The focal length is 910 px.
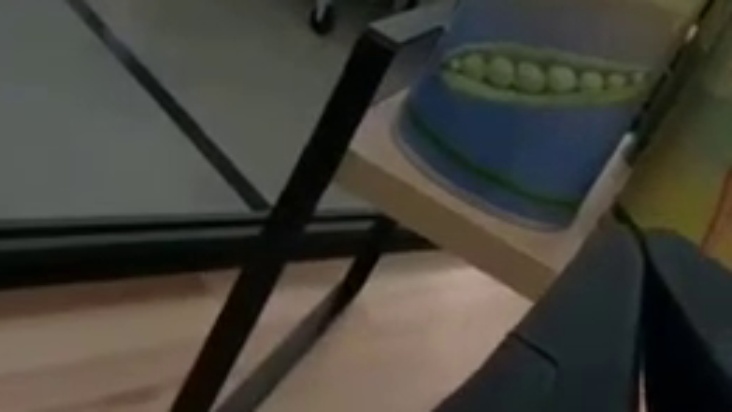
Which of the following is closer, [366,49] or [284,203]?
[366,49]

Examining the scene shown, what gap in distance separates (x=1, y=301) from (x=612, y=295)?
34.2cm

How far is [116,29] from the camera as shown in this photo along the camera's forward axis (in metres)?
2.925

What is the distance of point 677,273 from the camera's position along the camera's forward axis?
8.8cm

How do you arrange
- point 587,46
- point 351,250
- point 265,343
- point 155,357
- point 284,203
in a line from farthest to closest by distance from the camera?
point 351,250
point 265,343
point 155,357
point 284,203
point 587,46

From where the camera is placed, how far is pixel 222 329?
0.955 ft

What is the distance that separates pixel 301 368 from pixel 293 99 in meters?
2.657

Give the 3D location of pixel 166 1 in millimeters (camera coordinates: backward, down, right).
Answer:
(-3285, -708, -665)

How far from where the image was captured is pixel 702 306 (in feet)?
0.260

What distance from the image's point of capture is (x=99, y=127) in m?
2.378

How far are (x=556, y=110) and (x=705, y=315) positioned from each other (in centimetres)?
18.3

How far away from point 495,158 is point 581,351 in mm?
193

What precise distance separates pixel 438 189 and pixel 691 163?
7.7 cm

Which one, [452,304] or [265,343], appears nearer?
[265,343]

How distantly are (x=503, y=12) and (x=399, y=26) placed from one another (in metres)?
0.030

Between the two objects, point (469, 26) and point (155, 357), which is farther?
point (155, 357)

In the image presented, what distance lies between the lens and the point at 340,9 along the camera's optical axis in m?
3.843

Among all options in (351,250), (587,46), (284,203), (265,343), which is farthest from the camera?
(351,250)

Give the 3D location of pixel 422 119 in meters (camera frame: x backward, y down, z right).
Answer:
(-0.272, -0.026, 0.017)

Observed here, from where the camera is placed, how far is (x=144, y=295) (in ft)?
1.375

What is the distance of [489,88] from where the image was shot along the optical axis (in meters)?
0.258

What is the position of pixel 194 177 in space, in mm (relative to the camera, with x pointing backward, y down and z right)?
(-2361, -73, -401)

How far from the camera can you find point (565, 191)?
0.268 m
